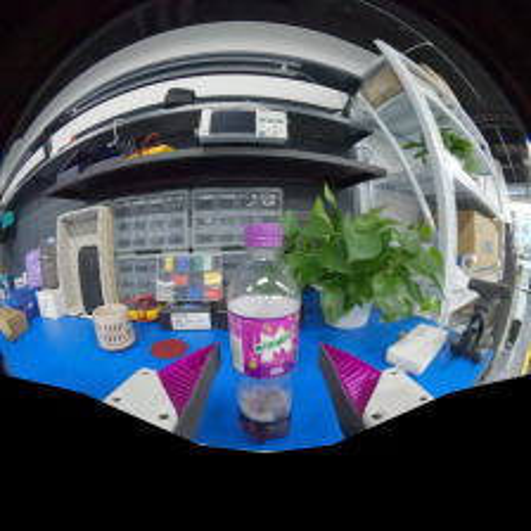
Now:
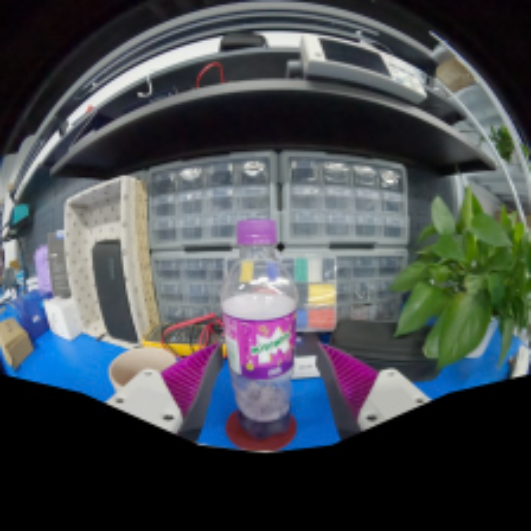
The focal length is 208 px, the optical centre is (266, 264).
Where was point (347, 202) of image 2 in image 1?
[234, 219]
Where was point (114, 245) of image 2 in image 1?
[93, 249]
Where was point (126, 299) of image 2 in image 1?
[100, 286]
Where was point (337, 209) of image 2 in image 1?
[227, 224]
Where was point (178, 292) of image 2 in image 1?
[131, 281]
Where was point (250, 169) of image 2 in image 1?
[173, 201]
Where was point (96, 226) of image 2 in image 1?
[77, 236]
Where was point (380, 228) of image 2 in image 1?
hidden
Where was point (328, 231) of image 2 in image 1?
[220, 239]
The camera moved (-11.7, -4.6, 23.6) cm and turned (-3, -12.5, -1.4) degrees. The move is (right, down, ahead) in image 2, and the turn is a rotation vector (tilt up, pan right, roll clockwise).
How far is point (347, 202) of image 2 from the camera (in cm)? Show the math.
In image 1: (234, 219)
Lens distortion: too large to triangulate
Depth by eye ≈ 36.5 cm
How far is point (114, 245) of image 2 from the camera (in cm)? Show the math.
In image 1: (93, 249)
Lens distortion: too large to triangulate
Depth by eye ≈ 30.8 cm
